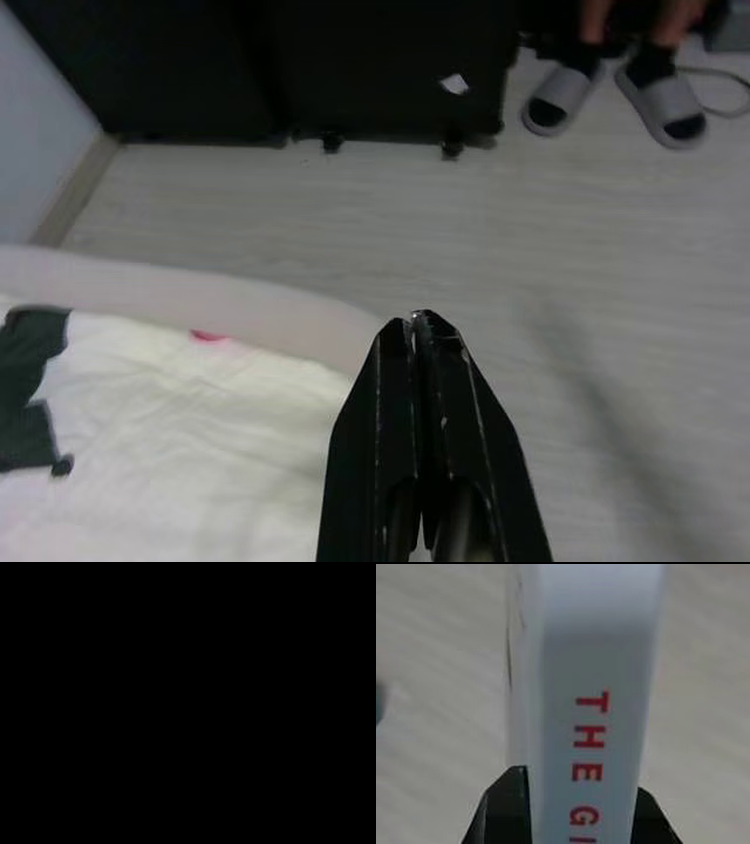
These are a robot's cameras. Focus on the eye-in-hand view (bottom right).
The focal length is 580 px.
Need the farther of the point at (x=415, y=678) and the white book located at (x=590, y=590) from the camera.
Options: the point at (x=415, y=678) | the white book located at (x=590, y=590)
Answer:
the point at (x=415, y=678)
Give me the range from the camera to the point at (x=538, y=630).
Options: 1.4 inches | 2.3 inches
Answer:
2.3 inches
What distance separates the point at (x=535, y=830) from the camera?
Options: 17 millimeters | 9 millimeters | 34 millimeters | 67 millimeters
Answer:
67 millimeters
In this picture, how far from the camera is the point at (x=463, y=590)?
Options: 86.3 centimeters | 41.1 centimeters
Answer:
86.3 centimeters
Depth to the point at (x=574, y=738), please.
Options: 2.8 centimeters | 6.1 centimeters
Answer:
6.1 centimeters
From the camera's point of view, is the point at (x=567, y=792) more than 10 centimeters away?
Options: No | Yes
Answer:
No
